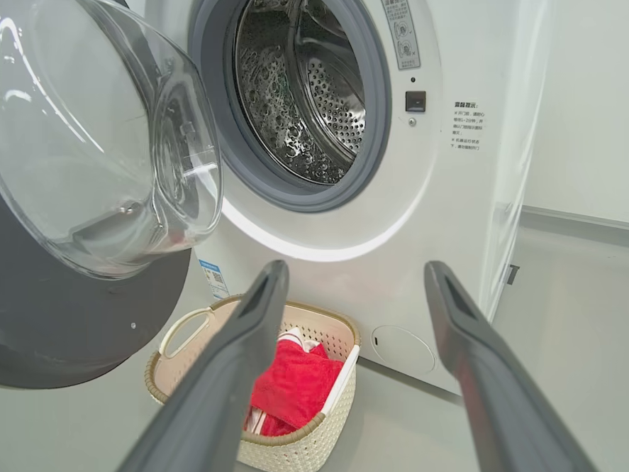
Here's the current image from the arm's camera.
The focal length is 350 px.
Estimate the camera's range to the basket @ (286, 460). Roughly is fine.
0.40 m.

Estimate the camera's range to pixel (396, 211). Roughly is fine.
0.42 m.

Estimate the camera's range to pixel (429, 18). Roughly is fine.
0.32 m.

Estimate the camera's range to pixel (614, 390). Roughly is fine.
0.47 m.

